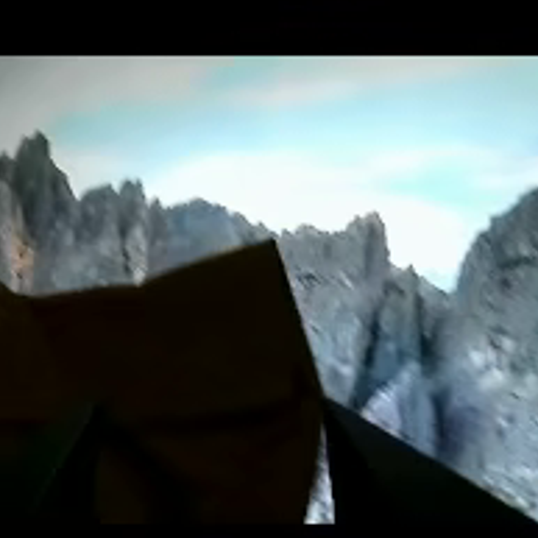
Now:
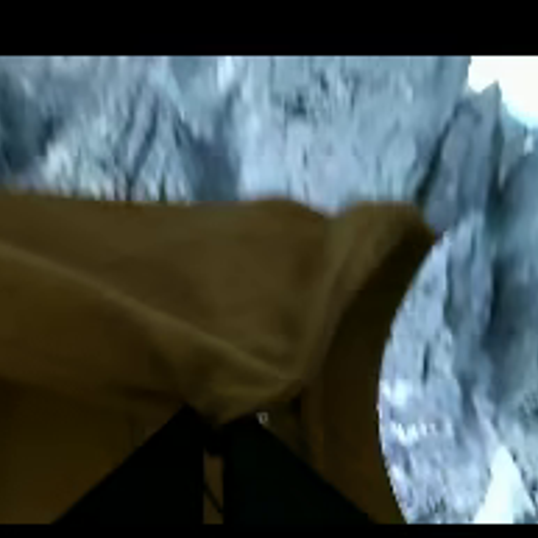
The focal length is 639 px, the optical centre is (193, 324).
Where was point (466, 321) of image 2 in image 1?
[415, 438]
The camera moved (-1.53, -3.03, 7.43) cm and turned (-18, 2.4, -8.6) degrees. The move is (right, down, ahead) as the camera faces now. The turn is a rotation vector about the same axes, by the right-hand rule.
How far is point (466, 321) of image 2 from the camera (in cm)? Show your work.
In image 1: (415, 438)
Lens distortion: small
Without the rotation = (415, 438) rotated by (18, -2.4, 8.6) degrees = (379, 265)
Disparity in x = 379 - 466 = -87 px
Pixels from centre = 379 - 193 = 186 px
Depth = (focal length * move right - pixels from centre * move ahead) / disparity = (639 * (-1.53) - 186 * 7.43) / (-87) = (-977.67 - 1381.98) / (-87) = -2359.65 / (-87) = 27.1 cm
